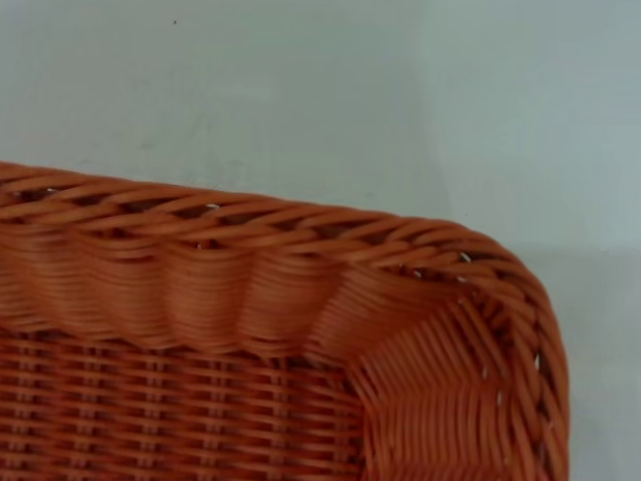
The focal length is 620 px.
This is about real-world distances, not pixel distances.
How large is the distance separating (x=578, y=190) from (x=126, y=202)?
20.5 centimetres

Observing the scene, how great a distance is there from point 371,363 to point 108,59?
16.7 centimetres

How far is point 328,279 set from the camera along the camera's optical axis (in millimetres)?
194

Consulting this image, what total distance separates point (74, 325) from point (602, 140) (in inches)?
9.57

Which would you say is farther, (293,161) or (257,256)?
(293,161)

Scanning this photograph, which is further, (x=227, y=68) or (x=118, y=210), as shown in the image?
(x=227, y=68)

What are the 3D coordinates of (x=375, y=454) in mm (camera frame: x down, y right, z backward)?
(79, 20, -233)

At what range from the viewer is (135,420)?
0.232 meters

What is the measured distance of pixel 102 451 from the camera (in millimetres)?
229

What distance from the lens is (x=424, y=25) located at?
288 mm

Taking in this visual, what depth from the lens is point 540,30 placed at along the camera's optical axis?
0.981 feet

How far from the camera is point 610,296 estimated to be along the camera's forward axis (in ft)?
0.923

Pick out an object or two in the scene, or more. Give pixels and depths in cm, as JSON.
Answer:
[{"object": "orange basket", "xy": [297, 303], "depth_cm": 20.7}]

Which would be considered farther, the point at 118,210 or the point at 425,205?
the point at 425,205

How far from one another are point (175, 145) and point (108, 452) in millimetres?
124

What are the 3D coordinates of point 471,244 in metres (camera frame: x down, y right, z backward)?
(0.001, 0.045, -0.185)

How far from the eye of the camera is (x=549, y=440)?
17.1 cm

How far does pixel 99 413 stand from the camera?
0.232m
